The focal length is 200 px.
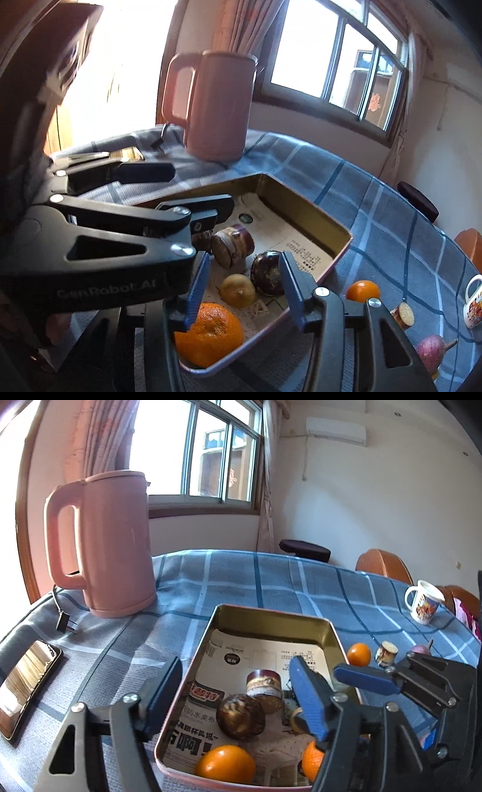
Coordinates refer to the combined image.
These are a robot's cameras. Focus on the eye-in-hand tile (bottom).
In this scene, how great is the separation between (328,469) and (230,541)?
161.2 cm

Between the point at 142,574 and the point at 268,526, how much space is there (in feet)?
7.355

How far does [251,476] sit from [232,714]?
2.392 m

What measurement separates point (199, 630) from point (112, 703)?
15.0cm

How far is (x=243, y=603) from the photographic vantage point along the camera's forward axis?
33.9cm

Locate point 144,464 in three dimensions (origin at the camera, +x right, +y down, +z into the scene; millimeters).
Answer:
(-590, -835, 896)

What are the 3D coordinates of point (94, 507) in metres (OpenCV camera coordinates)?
(-0.201, -0.128, 0.193)

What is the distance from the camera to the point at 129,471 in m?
0.202

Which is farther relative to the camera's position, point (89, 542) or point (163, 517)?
point (163, 517)

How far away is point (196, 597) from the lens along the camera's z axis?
334mm

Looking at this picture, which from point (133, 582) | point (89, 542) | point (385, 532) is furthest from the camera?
point (385, 532)

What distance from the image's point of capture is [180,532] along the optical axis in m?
1.269

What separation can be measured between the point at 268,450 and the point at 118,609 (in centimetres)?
237.0

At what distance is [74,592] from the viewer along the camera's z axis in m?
0.270

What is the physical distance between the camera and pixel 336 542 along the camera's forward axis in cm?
221.0

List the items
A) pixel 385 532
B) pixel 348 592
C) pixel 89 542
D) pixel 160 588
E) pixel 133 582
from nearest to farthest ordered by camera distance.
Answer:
pixel 89 542
pixel 133 582
pixel 160 588
pixel 348 592
pixel 385 532

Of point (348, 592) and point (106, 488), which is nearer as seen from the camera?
point (106, 488)

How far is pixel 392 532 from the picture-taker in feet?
5.806

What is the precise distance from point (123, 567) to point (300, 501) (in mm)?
2509

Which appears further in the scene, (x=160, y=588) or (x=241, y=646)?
(x=160, y=588)

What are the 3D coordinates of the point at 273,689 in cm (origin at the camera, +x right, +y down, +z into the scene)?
(2.7, 7.7, 14.5)

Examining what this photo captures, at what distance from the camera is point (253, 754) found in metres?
0.117

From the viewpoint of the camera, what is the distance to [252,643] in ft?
0.803
